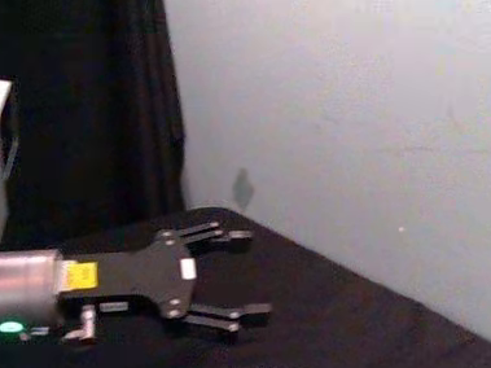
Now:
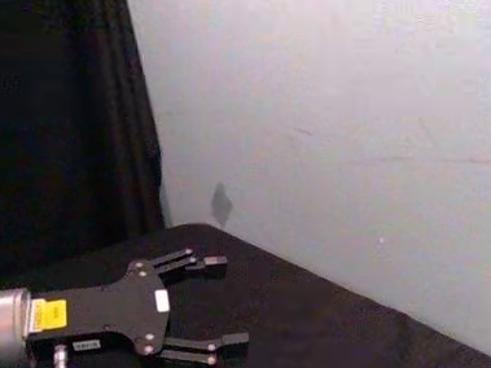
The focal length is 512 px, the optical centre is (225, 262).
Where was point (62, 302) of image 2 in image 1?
[92, 264]
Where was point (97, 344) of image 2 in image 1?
[125, 306]
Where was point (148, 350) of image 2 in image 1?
[173, 314]
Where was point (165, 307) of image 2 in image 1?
[190, 275]
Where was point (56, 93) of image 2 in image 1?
[86, 72]
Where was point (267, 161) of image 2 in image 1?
[291, 147]
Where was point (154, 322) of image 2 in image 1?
[180, 288]
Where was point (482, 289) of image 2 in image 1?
out of view
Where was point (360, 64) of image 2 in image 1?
[390, 53]
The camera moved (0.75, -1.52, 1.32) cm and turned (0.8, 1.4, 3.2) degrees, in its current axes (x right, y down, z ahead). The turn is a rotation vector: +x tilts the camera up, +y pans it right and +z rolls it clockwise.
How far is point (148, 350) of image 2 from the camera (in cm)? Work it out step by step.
Match in image 1: (173, 314)
Lens distortion: small
With the camera's turn undone = (173, 314) rotated by (-0.8, -1.4, -3.2) degrees = (163, 325)
Shift in y = 325 − 350 = -25 px
Pixels from centre = 325 − 262 = 63 px
Depth = (focal length × move down − pixels from centre × move ahead) ÷ shift = (512 × (-1.52) − 63 × 1.32) ÷ (-25) = (-778.24 − 83.16) ÷ (-25) = -861.4 ÷ (-25) = 34.5 cm
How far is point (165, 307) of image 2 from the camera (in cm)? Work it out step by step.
Match in image 1: (190, 275)
Lens distortion: small
With the camera's turn undone = (190, 275) rotated by (-0.8, -1.4, -3.2) degrees = (178, 284)
Shift in y = 284 − 307 = -23 px
Pixels from centre = 284 − 262 = 22 px
Depth = (focal length × move down − pixels from centre × move ahead) ÷ shift = (512 × (-1.52) − 22 × 1.32) ÷ (-23) = (-778.24 − 29.04) ÷ (-23) = -807.28 ÷ (-23) = 35.1 cm
